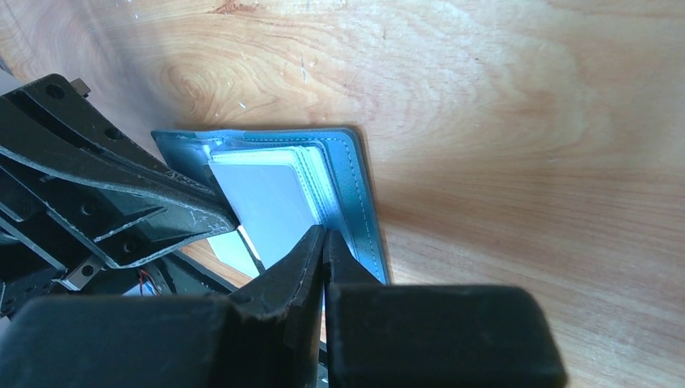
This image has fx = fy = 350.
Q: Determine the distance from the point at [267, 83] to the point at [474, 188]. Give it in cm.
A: 8.9 cm
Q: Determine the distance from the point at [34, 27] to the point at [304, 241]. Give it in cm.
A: 32.9 cm
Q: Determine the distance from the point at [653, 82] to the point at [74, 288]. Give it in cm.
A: 25.1 cm
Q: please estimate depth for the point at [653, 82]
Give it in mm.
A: 68 mm
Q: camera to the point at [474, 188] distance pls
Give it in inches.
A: 4.1 in
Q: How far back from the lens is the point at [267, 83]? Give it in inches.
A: 5.5 in
